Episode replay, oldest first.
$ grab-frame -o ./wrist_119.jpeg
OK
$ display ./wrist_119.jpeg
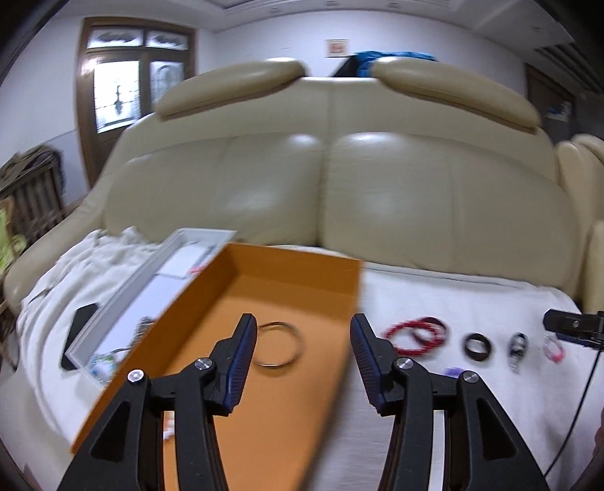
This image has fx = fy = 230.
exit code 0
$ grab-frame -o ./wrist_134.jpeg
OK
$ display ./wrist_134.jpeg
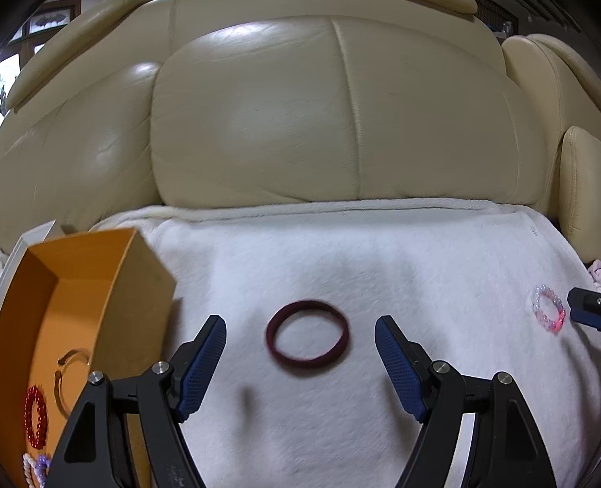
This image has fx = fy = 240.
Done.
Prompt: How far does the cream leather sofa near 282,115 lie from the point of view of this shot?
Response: ~21.9 cm

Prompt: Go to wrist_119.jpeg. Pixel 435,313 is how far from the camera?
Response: ~28.0 cm

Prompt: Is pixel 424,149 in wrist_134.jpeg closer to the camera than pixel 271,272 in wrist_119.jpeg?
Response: Yes

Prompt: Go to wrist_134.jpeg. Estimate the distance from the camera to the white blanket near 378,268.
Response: ~18.8 cm

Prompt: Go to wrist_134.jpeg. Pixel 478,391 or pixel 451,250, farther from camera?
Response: Pixel 451,250

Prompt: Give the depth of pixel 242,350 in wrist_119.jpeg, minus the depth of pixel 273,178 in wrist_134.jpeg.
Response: -15.3 cm

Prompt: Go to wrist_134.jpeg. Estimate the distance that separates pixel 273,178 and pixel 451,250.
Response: ~19.1 cm

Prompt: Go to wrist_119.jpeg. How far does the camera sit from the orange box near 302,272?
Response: ~32.0 cm

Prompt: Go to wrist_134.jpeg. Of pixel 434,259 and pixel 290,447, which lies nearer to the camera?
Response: Pixel 290,447

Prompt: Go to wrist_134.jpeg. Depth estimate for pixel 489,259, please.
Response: ~19.1 cm

